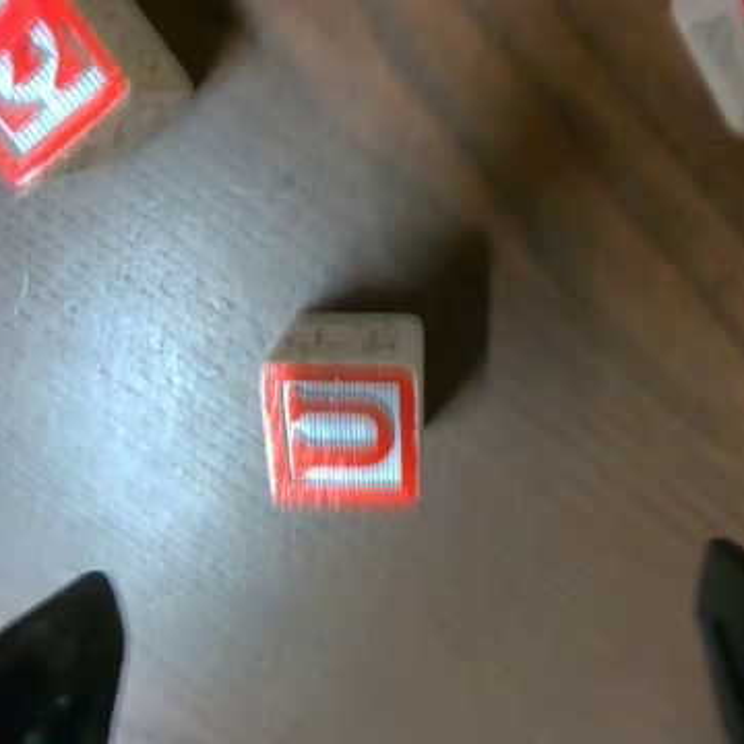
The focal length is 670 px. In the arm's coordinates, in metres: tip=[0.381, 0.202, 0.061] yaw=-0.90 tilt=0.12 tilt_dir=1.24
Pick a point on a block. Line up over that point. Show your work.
Block: at (342, 373)
Going straight down, the gripper lands at: (401, 482)
Offset right in the image ≈ -0.011 m
Offset up in the image ≈ 0.023 m
Image right, in the arm's axes = (cos(yaw), sin(yaw)) = (cos(-0.90), sin(-0.90)) = (0.622, -0.783)
Image up, in the arm's axes = (-sin(yaw), cos(yaw)) = (0.783, 0.622)
Move = offset right · image right + offset up · image up = -0.011 · (0.622, -0.783) + 0.023 · (0.783, 0.622) = (0.011, 0.023) m
Goal = tip + move = (0.381, 0.202) + (0.011, 0.023) = (0.392, 0.225) m
Distance to move = √(0.011² + 0.023²) = 0.025 m
Lined up to begin with (within 0.02 m)? 0.025 ≥ 0.02, so no
